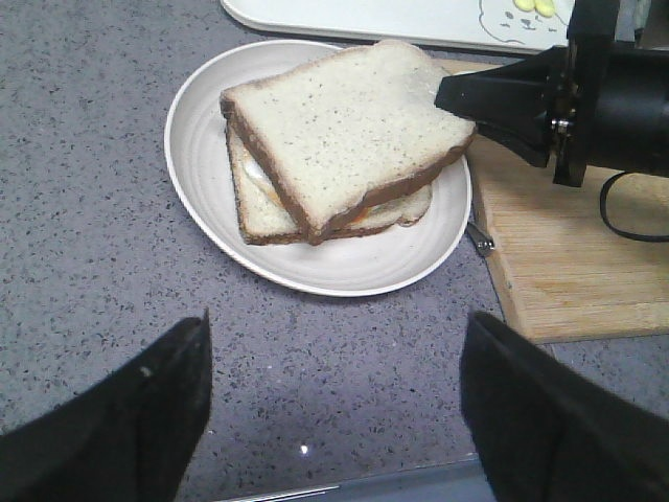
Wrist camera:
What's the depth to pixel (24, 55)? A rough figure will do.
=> Approximately 33 centimetres.
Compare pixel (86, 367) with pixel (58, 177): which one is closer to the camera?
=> Closer: pixel (86, 367)
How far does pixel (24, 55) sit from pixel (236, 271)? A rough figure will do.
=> Approximately 20 centimetres.
